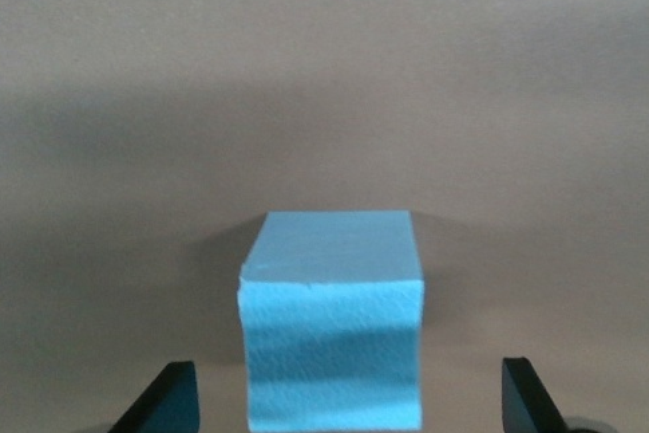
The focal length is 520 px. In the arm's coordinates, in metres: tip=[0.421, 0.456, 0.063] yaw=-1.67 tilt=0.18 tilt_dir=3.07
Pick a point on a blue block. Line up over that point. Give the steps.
Blue block: pixel (335, 318)
Spot straight below the gripper: (350, 369)
Gap right in the image ≈ -0.003 m
Gap up in the image ≈ 0.025 m
Image right, in the arm's axes = (cos(yaw), sin(yaw)) = (cos(-1.67), sin(-1.67)) = (-0.099, -0.995)
Image up, in the arm's axes = (-sin(yaw), cos(yaw)) = (0.995, -0.099)
Move = gap right · image right + gap up · image up = -0.003 · (-0.099, -0.995) + 0.025 · (0.995, -0.099) = (0.025, 0.001) m
New position = tip + move = (0.421, 0.456) + (0.025, 0.001) = (0.446, 0.457) m
Length of the move = √(0.025² + 0.001²) = 0.025 m
Already lined up (within 0.02 m)? 0.025 ≥ 0.02, so no
